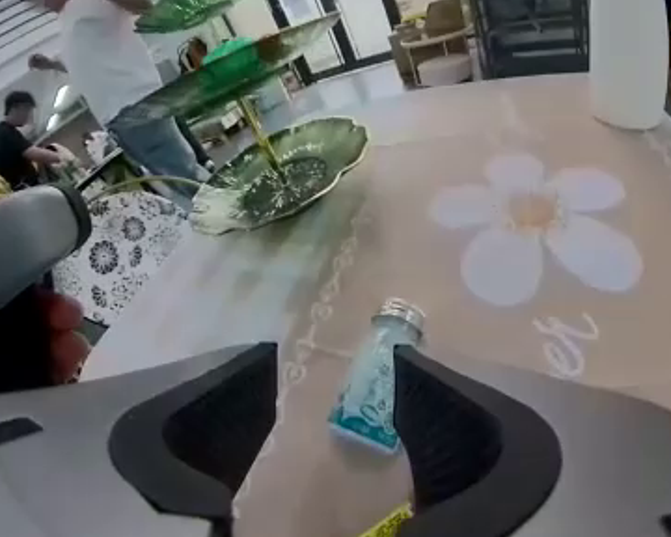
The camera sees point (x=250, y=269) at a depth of 29.3 centimetres.
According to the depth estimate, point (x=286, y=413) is 18.5 centimetres from the camera.
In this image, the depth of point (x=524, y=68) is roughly 151.6 centimetres.
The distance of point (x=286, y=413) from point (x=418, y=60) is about 268.3 centimetres.
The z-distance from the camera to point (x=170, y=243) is 76.8 centimetres.
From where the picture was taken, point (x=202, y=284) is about 30.5 centimetres away.
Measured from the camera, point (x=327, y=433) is 16.8 centimetres away.
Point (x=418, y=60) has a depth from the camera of 196.2 centimetres.
